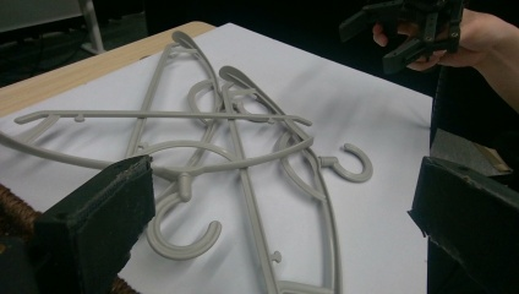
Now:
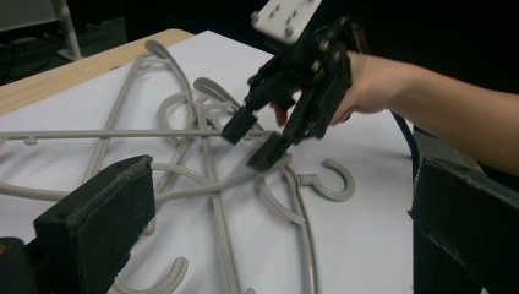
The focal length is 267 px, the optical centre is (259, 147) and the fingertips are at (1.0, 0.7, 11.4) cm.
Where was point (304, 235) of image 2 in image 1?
[325, 210]
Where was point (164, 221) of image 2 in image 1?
[199, 190]
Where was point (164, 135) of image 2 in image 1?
[194, 117]
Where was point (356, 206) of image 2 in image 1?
[375, 187]
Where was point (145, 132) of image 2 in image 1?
[176, 114]
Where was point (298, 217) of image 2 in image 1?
[319, 193]
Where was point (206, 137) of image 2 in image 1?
[232, 120]
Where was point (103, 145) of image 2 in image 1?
[141, 124]
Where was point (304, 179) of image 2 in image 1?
[324, 161]
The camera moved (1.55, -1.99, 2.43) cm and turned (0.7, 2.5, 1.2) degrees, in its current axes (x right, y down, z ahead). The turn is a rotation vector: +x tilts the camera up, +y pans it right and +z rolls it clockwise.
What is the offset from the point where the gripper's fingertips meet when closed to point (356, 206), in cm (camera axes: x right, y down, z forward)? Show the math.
Match in image 1: (375, 187)
Lens distortion: small
With the camera's turn undone = (375, 187) rotated by (-0.7, -2.5, -1.2) degrees = (362, 187)
Parallax in y = 187 - 206 = -19 px
Pixels from centre = 187 - 147 = 40 px
Depth = (focal length * move down - pixels from centre * move ahead) / parallax = (267 * (-1.99) - 40 * 2.43) / (-19) = (-531.33 - 97.2) / (-19) = -628.53 / (-19) = 33.1 cm
Right of the camera = (x - centre x) * depth / focal length = (356 - 259) * 33.1 / 267 = 12.0 cm
Down from the camera = (y - centre y) * depth / focal length = (206 - 147) * 33.1 / 267 = 7.3 cm
From the fingertips = (right, down, depth) - fingertips = (12.0, 7.3, 33.1) - (1.0, 0.7, 11.4) = (11.0, 6.6, 21.7) cm
Between the fingers? no
